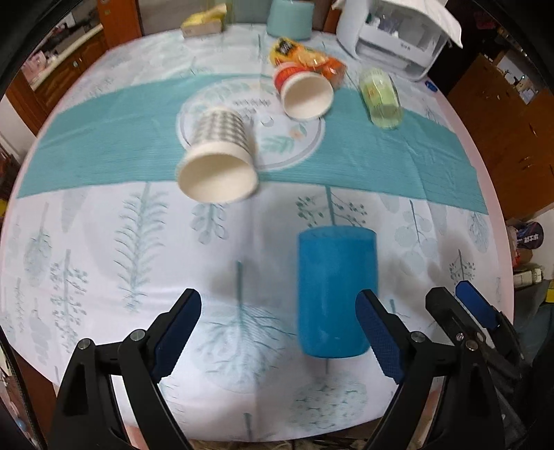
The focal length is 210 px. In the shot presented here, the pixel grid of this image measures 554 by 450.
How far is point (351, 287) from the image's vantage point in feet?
0.47

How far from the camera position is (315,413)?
0.16m

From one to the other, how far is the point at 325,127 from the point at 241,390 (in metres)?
0.33

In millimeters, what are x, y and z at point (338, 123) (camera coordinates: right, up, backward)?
(92, 162, -272)

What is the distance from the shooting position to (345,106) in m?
0.29

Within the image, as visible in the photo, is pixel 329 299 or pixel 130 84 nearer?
pixel 329 299

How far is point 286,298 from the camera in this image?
0.19 m

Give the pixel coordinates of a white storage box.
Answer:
[398,37]

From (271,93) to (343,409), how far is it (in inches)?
16.64

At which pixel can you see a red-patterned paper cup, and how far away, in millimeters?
(304, 90), 225 millimeters

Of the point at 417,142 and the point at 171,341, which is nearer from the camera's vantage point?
the point at 171,341

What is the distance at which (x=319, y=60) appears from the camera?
0.808 ft

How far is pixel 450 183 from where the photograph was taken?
28.0cm

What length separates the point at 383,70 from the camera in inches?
14.85

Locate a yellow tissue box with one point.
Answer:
(204, 23)

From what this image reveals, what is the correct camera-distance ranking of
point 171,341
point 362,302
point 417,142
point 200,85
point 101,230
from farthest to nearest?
point 417,142 > point 200,85 > point 101,230 > point 362,302 > point 171,341

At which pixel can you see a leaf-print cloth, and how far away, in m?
[138,242], 0.188 m

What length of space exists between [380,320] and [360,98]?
1.241 feet

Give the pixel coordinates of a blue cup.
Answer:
(337, 290)

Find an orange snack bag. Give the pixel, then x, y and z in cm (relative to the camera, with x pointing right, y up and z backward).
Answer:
[305,57], at (4.7, 28.4, -25.2)

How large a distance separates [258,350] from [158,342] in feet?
0.42

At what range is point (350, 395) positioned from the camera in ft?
0.55

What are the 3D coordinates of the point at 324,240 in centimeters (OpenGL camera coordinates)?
(3.6, -0.4, -15.7)
